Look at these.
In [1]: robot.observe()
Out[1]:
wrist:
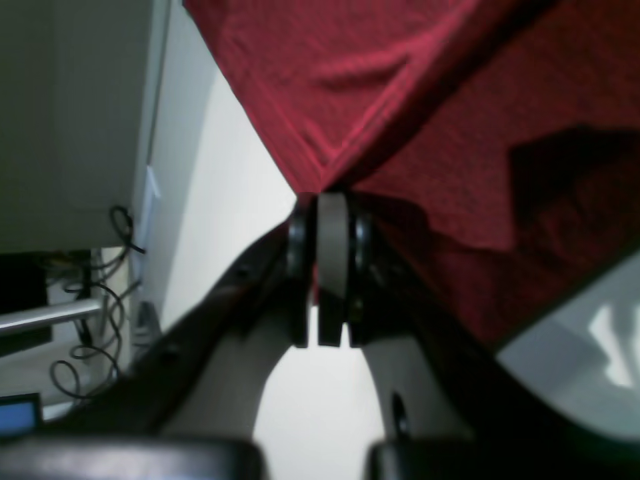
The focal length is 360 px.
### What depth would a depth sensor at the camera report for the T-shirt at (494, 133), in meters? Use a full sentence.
Looking through the camera, the T-shirt at (494, 133) is about 0.119 m away.

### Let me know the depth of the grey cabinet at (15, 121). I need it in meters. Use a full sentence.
Seen from the camera, the grey cabinet at (15, 121) lies at a depth of 0.486 m.

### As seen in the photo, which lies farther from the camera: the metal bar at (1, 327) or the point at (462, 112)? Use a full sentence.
For the metal bar at (1, 327) versus the point at (462, 112), the deeper object is the metal bar at (1, 327).

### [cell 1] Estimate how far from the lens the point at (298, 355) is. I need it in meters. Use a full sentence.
The camera is separated from the point at (298, 355) by 0.249 m.

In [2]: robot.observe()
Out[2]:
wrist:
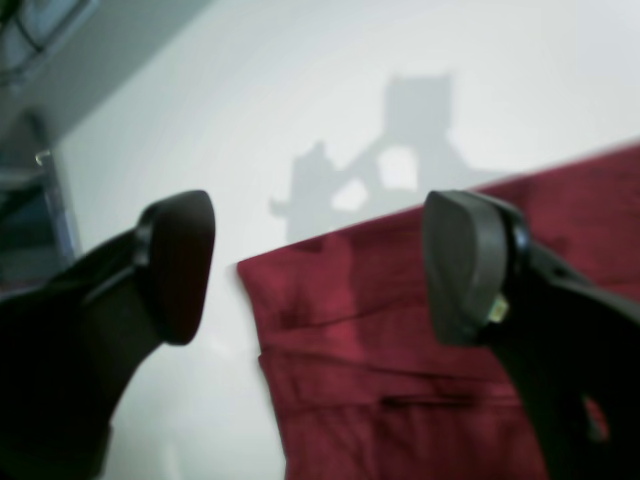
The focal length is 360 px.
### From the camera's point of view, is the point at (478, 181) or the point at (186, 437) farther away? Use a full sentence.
Of the point at (186, 437) and the point at (478, 181), the one farther from the camera is the point at (186, 437).

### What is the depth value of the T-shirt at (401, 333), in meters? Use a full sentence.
The camera sees the T-shirt at (401, 333) at a depth of 0.246 m.

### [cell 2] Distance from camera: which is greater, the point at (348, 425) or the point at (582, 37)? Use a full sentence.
Seen from the camera, of the point at (348, 425) and the point at (582, 37) the further one is the point at (348, 425).

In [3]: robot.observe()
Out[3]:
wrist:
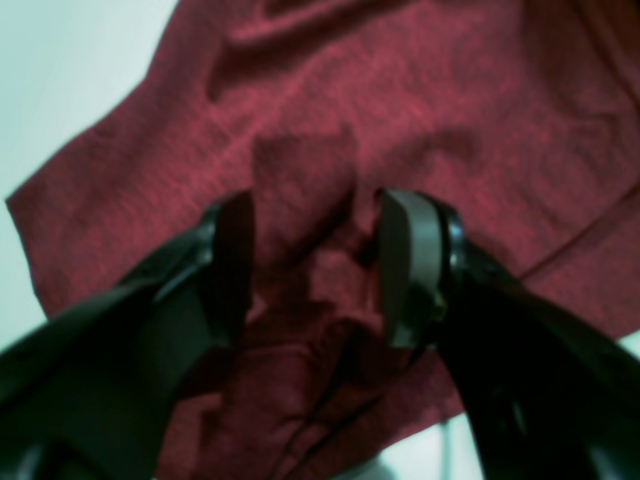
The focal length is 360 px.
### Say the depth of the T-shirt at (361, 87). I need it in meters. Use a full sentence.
The scene depth at the T-shirt at (361, 87) is 0.147 m.

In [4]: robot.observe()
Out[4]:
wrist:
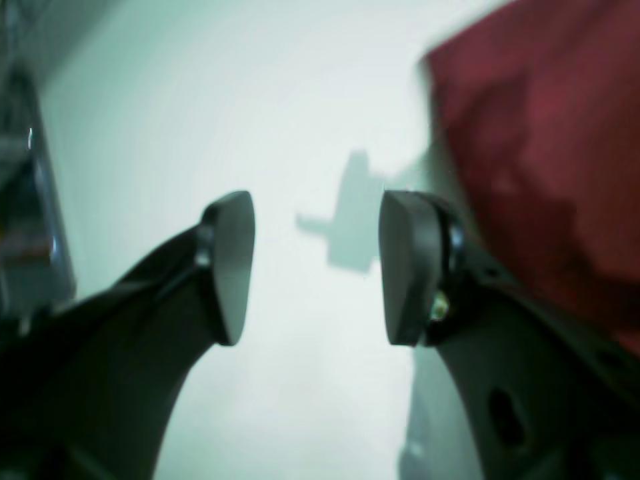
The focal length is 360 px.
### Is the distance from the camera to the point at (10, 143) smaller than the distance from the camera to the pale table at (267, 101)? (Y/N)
N.

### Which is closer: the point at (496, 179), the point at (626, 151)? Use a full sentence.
The point at (496, 179) and the point at (626, 151) differ in depth, and the closer of them is the point at (626, 151).

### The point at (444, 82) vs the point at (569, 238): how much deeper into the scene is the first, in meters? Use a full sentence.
The difference in camera distance, the point at (444, 82) minus the point at (569, 238), is 0.029 m.

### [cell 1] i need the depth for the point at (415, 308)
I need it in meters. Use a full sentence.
Seen from the camera, the point at (415, 308) lies at a depth of 0.074 m.

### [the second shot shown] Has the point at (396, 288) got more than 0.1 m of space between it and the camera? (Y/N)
Y.

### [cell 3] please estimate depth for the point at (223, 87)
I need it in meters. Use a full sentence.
The point at (223, 87) is at a depth of 0.163 m.

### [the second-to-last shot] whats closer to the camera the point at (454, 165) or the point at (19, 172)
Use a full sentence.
Between the point at (454, 165) and the point at (19, 172), the one closer to the camera is the point at (454, 165).

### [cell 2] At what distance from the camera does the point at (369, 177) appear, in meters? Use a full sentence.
The point at (369, 177) is at a depth of 0.255 m.

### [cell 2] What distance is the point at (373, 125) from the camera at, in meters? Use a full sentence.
Looking through the camera, the point at (373, 125) is about 0.252 m away.

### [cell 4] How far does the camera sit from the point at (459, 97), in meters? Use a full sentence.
Seen from the camera, the point at (459, 97) lies at a depth of 0.193 m.

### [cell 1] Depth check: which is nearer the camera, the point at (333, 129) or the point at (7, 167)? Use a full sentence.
Between the point at (7, 167) and the point at (333, 129), the nearer to the camera turns out to be the point at (333, 129).

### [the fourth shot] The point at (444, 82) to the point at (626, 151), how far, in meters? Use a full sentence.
distance from the point at (444, 82) to the point at (626, 151) is roughly 0.092 m

